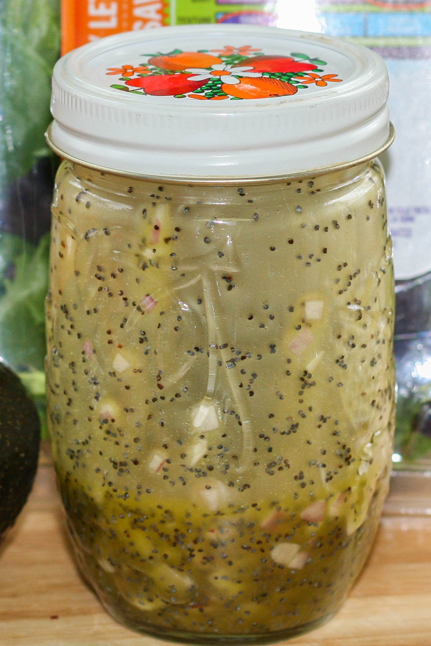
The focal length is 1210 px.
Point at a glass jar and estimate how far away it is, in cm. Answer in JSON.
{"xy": [218, 375], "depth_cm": 25.4}
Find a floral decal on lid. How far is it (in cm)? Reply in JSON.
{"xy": [223, 74], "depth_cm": 26.8}
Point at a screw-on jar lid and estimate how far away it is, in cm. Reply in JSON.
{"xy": [219, 102], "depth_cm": 24.7}
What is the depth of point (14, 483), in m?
0.293
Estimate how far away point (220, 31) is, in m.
0.299
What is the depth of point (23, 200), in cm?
33.2
